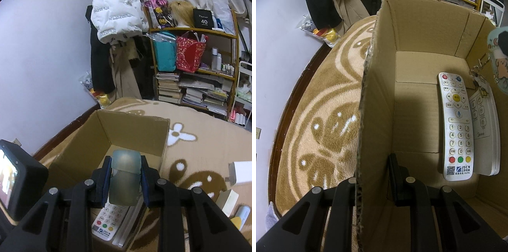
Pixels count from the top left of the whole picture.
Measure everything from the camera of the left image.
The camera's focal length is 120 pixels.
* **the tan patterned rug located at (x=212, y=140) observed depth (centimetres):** 25
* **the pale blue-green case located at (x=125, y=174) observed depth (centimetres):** 9
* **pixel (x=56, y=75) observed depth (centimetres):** 85
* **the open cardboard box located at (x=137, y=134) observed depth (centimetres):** 23
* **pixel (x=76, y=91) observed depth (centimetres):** 106
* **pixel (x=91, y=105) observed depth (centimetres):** 127
